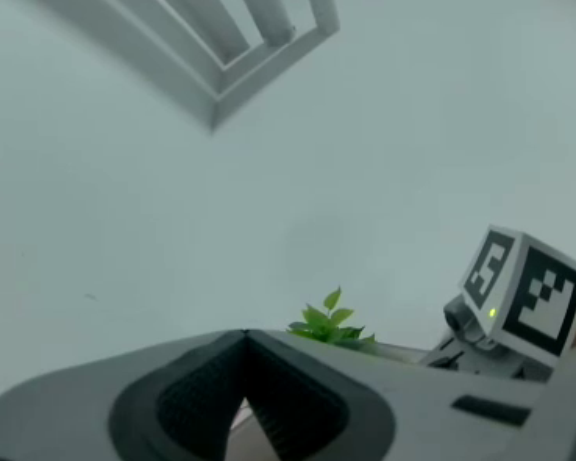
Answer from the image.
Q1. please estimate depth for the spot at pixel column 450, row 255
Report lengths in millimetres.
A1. 599 millimetres

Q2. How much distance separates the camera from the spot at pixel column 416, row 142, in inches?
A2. 25.8 inches

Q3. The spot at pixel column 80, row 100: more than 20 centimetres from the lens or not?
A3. Yes

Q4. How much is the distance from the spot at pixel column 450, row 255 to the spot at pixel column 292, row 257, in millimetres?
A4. 446 millimetres

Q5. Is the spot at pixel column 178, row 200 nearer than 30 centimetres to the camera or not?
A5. No

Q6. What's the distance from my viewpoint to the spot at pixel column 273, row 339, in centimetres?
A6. 10.1 centimetres

